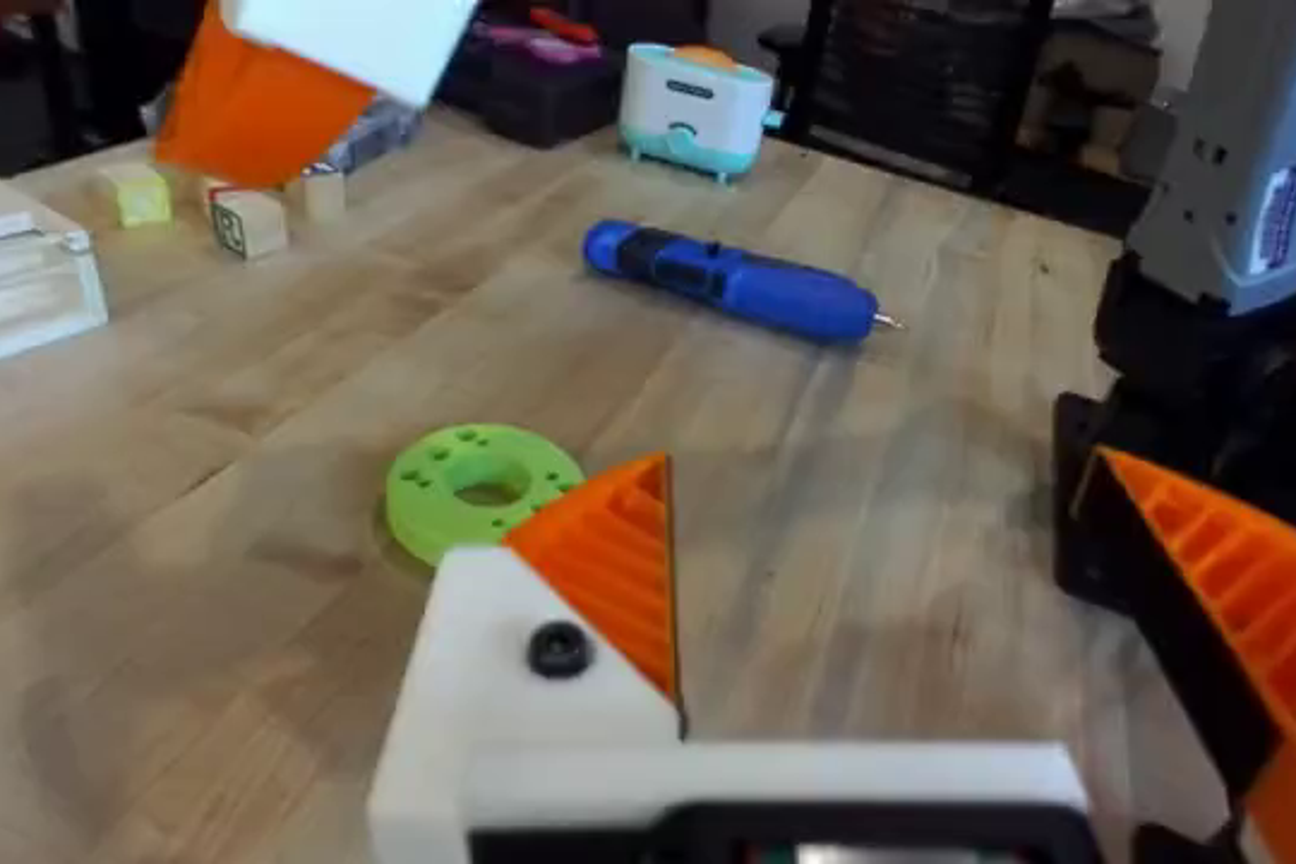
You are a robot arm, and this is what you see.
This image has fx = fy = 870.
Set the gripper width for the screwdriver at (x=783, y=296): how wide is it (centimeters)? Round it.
4 cm

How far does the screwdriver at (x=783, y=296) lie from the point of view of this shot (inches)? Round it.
23 in

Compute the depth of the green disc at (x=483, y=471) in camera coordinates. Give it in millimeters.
411 mm

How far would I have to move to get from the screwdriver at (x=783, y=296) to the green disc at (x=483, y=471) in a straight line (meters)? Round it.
0.25 m

